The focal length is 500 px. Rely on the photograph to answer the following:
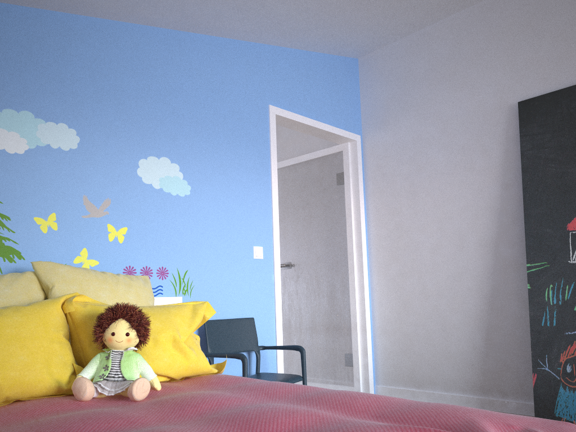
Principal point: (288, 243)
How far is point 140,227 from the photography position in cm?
269

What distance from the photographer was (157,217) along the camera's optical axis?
9.08 feet

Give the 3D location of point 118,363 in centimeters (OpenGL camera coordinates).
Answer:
(-57, -41, -169)

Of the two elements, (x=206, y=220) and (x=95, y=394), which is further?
(x=206, y=220)

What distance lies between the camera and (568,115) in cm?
303

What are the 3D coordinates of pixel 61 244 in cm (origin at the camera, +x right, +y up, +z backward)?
(-109, -1, -239)

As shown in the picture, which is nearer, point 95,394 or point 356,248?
point 95,394

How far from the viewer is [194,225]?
9.62ft

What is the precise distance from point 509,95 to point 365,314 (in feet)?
6.20

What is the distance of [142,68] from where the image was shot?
9.19ft

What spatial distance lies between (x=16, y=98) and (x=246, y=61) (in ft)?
5.07

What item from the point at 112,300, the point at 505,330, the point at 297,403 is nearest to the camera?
the point at 297,403

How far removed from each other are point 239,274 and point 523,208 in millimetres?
1837

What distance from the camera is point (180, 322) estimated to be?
2.03 m

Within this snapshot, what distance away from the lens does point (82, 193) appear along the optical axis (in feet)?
8.15

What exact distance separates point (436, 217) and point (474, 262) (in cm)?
44

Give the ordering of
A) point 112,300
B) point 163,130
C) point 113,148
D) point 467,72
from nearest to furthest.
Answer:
1. point 112,300
2. point 113,148
3. point 163,130
4. point 467,72

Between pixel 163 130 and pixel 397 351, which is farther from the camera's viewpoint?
pixel 397 351

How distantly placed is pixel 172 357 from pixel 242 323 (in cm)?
115

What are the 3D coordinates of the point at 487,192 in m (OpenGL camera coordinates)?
(1.37, 0.35, -3.41)

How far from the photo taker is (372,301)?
4.04m

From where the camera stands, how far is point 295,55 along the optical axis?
3.72 metres

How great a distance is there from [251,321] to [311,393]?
151 centimetres
